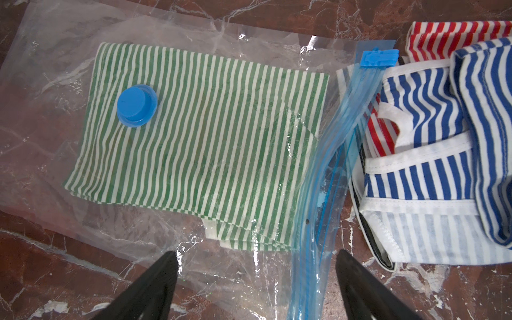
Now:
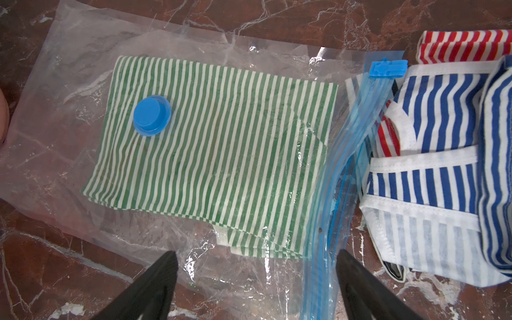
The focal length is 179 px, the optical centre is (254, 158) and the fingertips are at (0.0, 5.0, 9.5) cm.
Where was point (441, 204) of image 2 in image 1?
[441, 196]
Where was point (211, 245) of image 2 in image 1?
[199, 239]
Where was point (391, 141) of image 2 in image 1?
[383, 137]
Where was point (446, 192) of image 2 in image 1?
[444, 184]
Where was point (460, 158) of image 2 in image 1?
[452, 147]
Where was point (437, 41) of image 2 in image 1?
[425, 32]
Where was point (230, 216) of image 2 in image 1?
[219, 209]
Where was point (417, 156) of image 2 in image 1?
[411, 152]
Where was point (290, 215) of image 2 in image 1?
[280, 207]
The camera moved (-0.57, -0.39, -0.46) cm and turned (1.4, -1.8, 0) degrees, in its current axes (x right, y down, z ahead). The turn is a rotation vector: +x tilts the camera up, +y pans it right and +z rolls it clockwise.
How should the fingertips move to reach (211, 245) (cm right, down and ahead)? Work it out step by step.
In image 1: (199, 239)
Lens distortion: small
Corrected for the turn = (199, 239) rotated by (-1.4, 1.8, 0) degrees = (205, 244)
Shift in x = 205 - 211 = -6 px, too small to triangulate
Depth by eye ≈ 21.3 cm
Right of the camera ≈ -5.2 cm
Down from the camera ≈ 9.7 cm
From the fingertips = (right, down, depth) - fingertips = (-5.2, 9.7, 21.3) - (0.0, 5.0, 9.5) = (-5.2, 4.7, 11.8) cm
Would closing now pinch that exact spot? no
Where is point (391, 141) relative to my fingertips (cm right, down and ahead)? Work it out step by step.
In image 1: (383, 137)
Lens distortion: small
Corrected for the turn = (383, 137) rotated by (-1.4, 1.8, 0) degrees = (391, 141)
Shift in x = 391 - 391 = 0 px, too small to triangulate
Depth by eye ≈ 17.5 cm
Right of the camera ≈ 13.4 cm
Down from the camera ≈ -1.5 cm
From the fingertips = (right, down, depth) - fingertips = (13.4, -1.5, 17.5) - (0.0, 5.0, 9.5) = (13.4, -6.5, 8.0) cm
Would closing now pinch that exact spot? no
